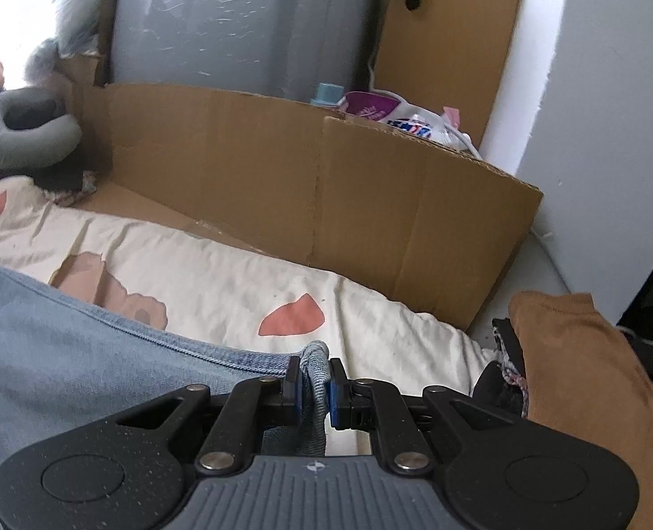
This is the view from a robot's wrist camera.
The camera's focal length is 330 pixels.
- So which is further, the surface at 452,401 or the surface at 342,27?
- The surface at 342,27.
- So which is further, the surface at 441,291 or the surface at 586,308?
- The surface at 441,291.
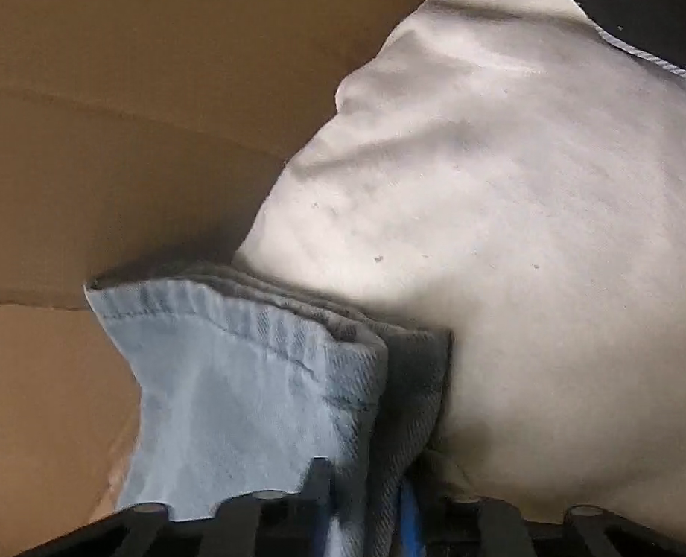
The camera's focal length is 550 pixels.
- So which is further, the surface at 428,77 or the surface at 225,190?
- The surface at 225,190.
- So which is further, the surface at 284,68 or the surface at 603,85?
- The surface at 284,68.
